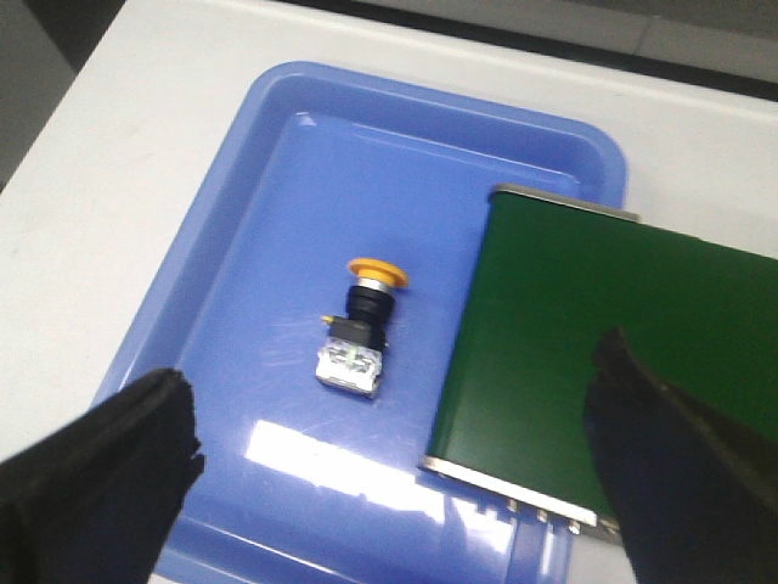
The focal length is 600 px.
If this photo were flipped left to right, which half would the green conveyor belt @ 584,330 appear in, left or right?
left
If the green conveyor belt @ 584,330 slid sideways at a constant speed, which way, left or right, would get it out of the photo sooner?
right
